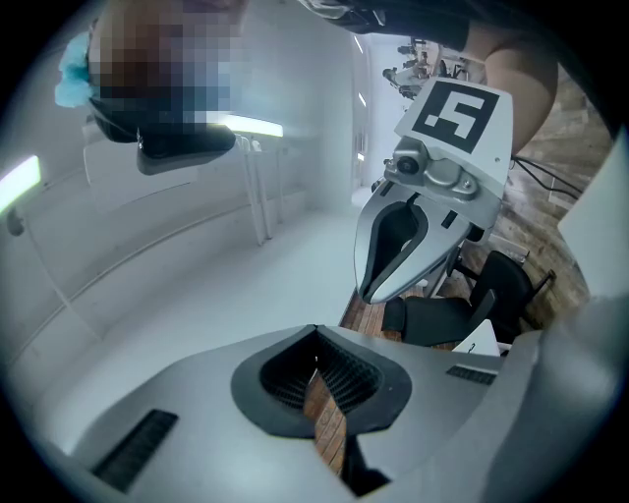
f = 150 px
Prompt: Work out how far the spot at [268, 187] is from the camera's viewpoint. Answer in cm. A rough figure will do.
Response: 223

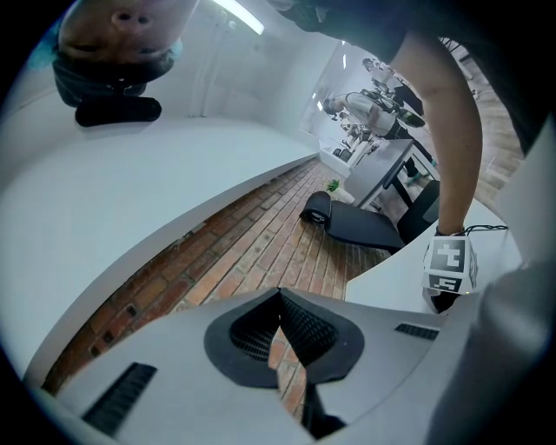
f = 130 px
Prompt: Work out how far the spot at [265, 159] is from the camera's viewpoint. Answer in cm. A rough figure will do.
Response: 86

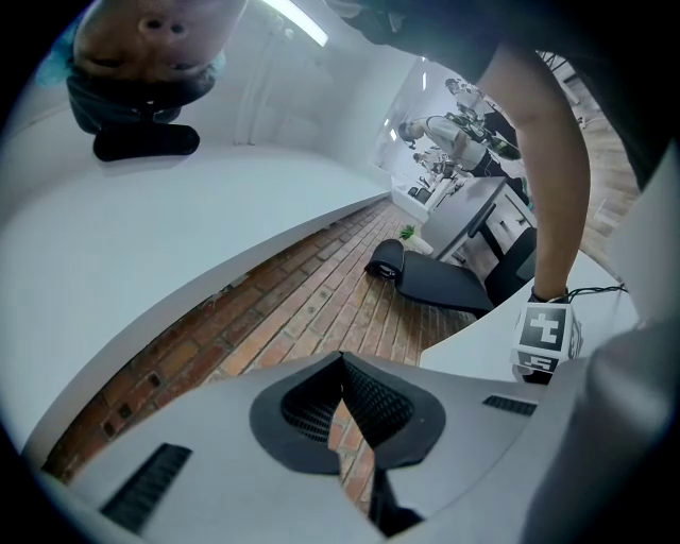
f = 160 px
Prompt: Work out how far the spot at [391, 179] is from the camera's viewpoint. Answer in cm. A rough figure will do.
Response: 249

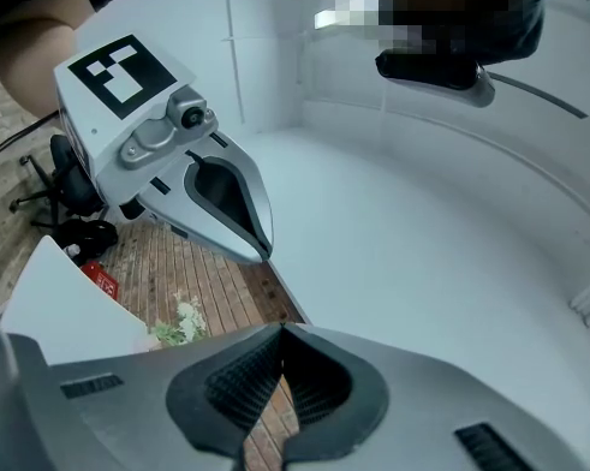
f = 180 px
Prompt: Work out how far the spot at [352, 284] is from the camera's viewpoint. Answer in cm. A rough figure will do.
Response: 69

